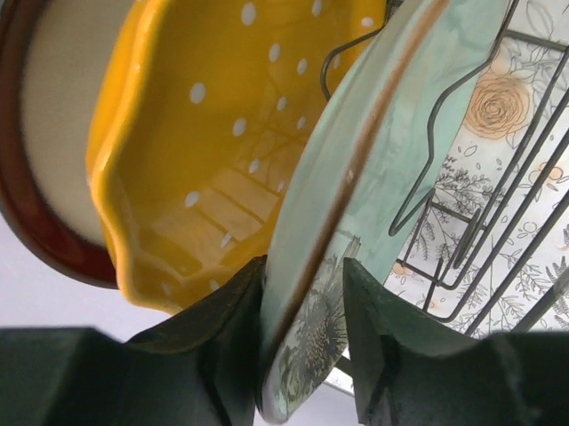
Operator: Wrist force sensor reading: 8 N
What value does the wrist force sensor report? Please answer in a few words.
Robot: It reports 8 N.
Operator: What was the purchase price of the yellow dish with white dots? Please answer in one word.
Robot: Unknown
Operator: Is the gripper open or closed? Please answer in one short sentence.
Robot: The gripper is open, with its two fingers apart on either side of a pale green plate.
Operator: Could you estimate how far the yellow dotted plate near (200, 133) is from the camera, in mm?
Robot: 154
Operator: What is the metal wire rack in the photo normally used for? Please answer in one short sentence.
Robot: It is normally used for holding dishes upright while they dry or are stored.
